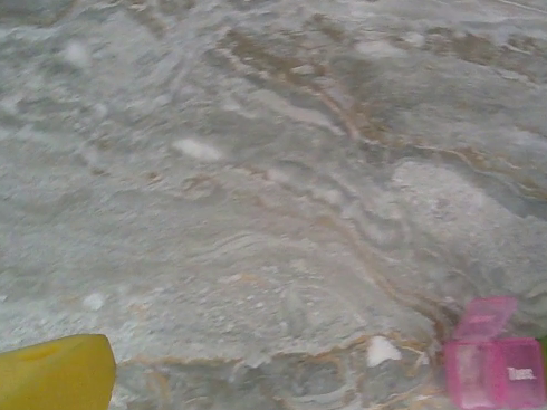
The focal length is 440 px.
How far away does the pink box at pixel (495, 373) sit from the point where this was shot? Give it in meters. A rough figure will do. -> 0.27 meters
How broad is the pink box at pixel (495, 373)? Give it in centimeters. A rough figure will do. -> 6 centimeters
